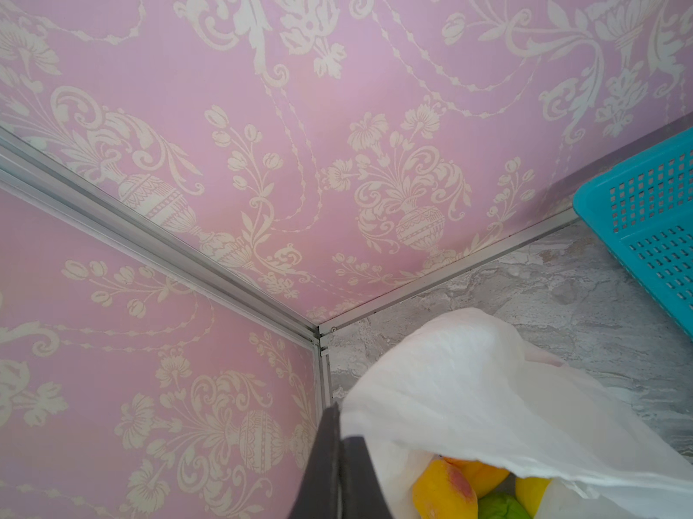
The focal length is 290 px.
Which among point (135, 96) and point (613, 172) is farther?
point (613, 172)

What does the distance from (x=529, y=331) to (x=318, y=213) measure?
0.351 m

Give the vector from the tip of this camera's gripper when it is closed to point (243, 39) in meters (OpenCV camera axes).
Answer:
(-0.094, -0.244, 0.175)

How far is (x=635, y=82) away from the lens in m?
0.354

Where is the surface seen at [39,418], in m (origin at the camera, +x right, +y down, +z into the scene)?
(-0.276, 0.134, 0.259)

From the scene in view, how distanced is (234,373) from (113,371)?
6.78 inches

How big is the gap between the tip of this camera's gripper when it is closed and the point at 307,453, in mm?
530

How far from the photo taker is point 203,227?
0.426m

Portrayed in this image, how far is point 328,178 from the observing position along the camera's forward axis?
393 millimetres

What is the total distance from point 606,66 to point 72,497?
679mm

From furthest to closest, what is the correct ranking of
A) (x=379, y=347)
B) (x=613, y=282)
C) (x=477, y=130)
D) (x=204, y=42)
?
(x=379, y=347), (x=613, y=282), (x=477, y=130), (x=204, y=42)

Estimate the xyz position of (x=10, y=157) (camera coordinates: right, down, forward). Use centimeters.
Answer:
(-34.7, -9.9, 29.1)

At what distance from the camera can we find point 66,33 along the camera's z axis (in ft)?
0.816

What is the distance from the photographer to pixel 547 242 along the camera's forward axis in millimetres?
479

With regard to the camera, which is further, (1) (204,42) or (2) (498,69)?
(2) (498,69)

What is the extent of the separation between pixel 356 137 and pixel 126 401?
388 mm

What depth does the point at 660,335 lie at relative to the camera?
359mm

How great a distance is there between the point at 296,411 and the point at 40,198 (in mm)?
478

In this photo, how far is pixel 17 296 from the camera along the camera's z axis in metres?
0.277

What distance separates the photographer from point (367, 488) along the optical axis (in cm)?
6.4

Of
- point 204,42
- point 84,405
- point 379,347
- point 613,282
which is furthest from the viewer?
point 379,347

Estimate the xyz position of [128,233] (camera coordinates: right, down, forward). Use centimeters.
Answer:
(-28.5, -3.2, 37.5)

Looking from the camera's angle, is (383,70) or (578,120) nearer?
(383,70)

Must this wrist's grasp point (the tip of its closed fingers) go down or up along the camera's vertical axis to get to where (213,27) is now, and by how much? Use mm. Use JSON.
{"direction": "up", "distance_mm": 247}

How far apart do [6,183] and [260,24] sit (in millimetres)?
309

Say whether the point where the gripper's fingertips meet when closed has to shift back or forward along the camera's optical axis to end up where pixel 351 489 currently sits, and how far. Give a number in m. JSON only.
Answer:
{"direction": "back", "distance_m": 0.032}

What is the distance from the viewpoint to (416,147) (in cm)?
37.7
